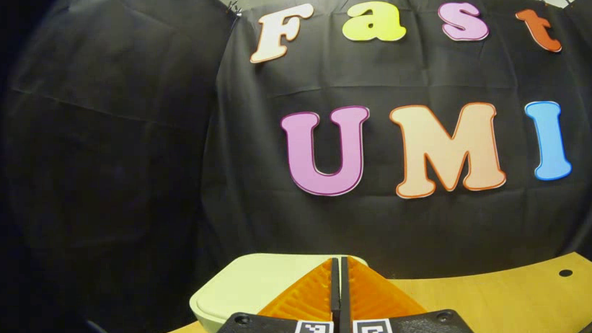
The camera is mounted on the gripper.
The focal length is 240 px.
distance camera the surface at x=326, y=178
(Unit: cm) Close to 71 cm.
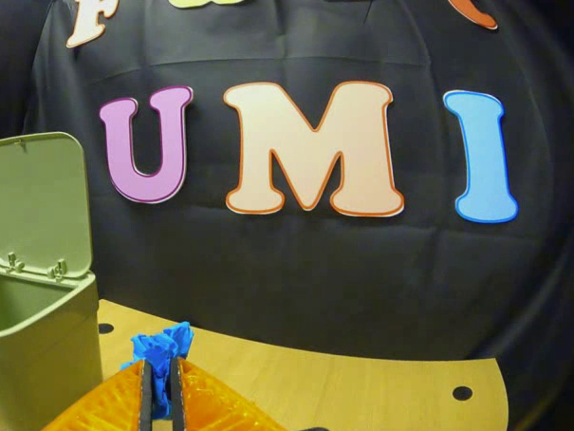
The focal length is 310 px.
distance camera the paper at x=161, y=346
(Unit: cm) Close to 13 cm.
